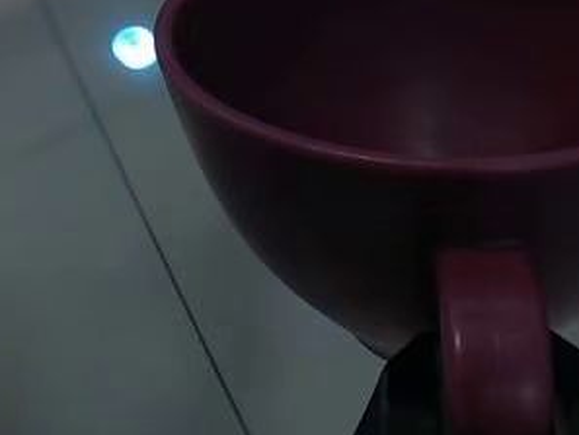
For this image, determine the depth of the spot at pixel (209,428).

79.3 centimetres

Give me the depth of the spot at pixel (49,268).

91.2 centimetres

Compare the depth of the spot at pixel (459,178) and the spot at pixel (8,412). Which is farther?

The spot at pixel (8,412)

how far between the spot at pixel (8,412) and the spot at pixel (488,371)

84.7 centimetres

